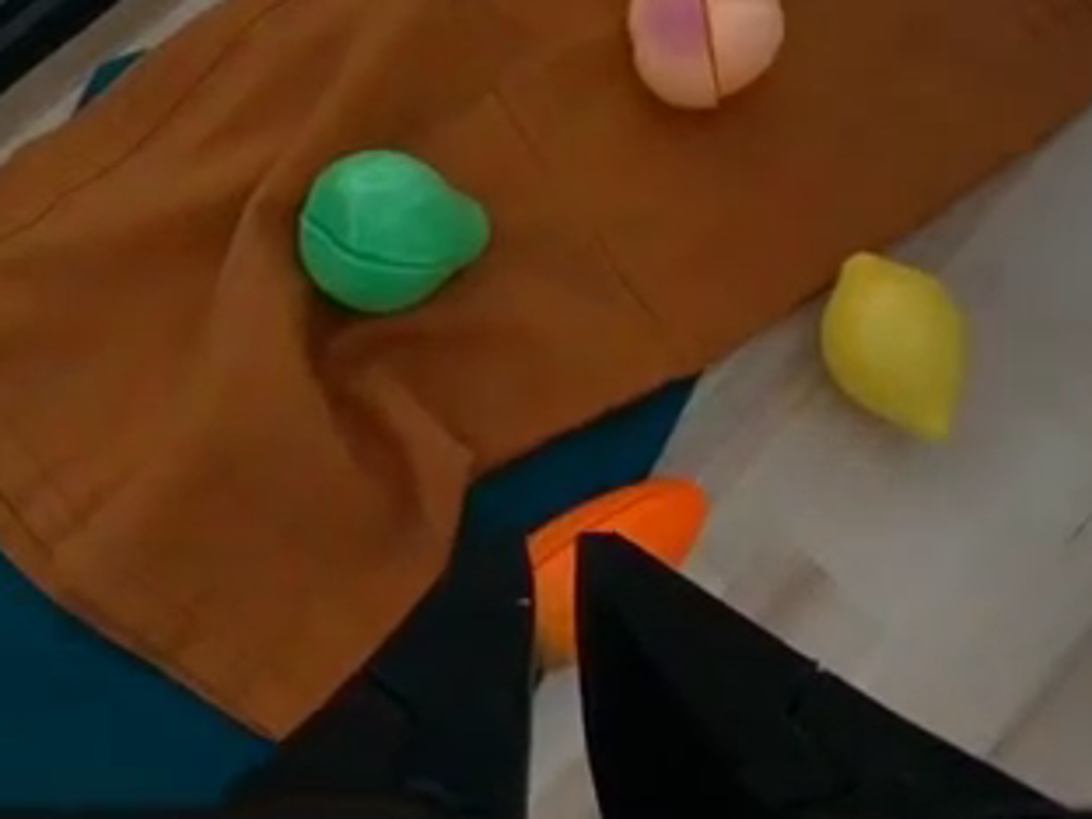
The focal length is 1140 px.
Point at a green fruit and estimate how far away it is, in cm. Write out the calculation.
Location: (393, 229)
Edges: (322, 291), (439, 175)
Size in pixels = √((439 - 322)² + (291 - 175)²) = 165 px
Actual size ≈ 5.1 cm
Depth = focal length × actual size / size in pixels = 1140 × 5.1 / 165 = 35.2 cm
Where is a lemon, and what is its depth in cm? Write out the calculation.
Location: (890, 330)
Edges: (824, 310), (964, 373)
Size in pixels = √((964 - 824)² + (373 - 310)²) = 154 px
Actual size ≈ 4.7 cm
Depth = focal length × actual size / size in pixels = 1140 × 4.7 / 154 = 34.8 cm
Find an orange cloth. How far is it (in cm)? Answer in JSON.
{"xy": [208, 442], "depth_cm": 34.0}
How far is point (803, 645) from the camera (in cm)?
36.1
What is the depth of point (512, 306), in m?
0.374
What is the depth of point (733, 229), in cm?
39.1
